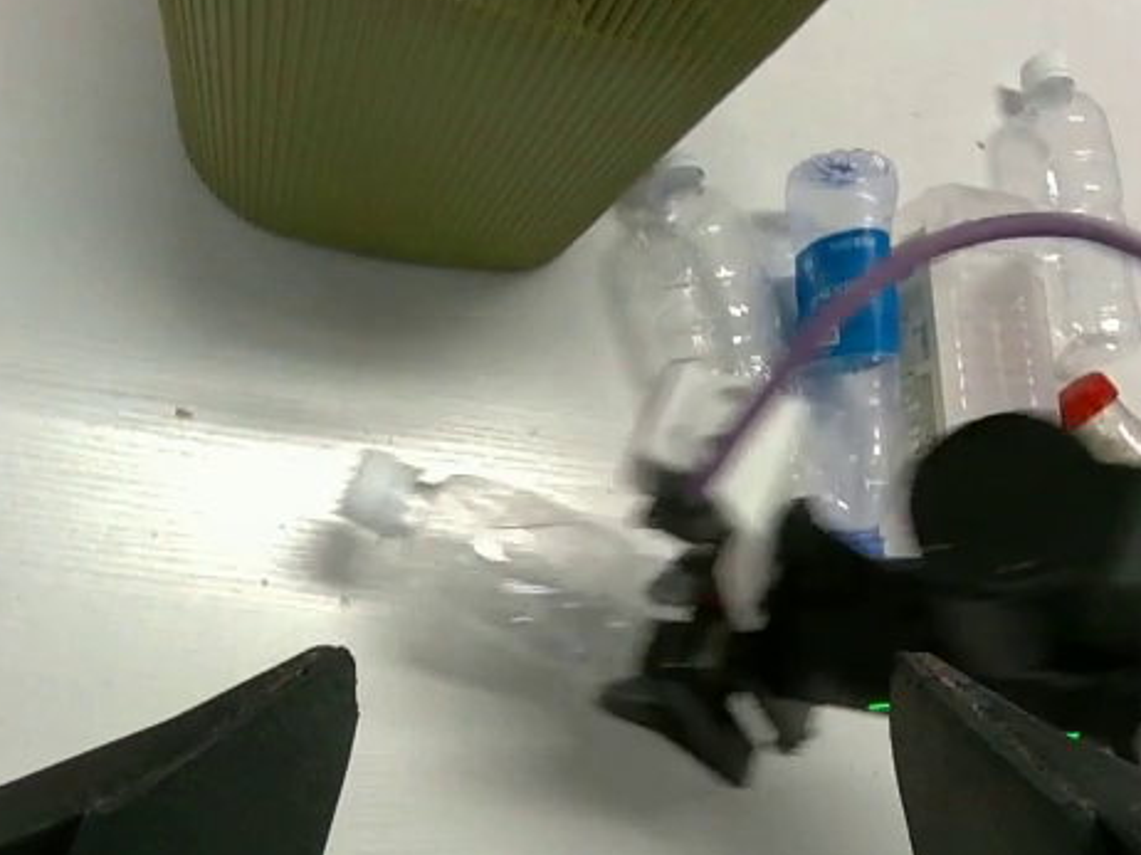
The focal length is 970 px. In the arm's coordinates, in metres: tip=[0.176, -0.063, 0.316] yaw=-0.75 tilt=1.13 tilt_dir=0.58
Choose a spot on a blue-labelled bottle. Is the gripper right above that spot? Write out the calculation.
Blue-labelled bottle: at (845, 189)
Spot straight below the gripper: (322, 721)
Offset right in the picture: about 0.232 m
Offset up in the picture: about 0.273 m
Picture right, in the arm's axes = (cos(yaw), sin(yaw)) = (cos(-0.75), sin(-0.75)) = (0.732, -0.682)
Picture up, in the arm's axes = (-sin(yaw), cos(yaw)) = (0.682, 0.732)
Move = offset right * picture right + offset up * picture up = 0.232 * (0.732, -0.682) + 0.273 * (0.682, 0.732) = (0.356, 0.042) m
Goal = tip + move = (0.176, -0.063) + (0.356, 0.042) = (0.532, -0.021) m
Length of the move = sqrt(0.356^2 + 0.042^2) = 0.358 m
Lined up (within 0.02 m)? 0.358 >= 0.02, so no
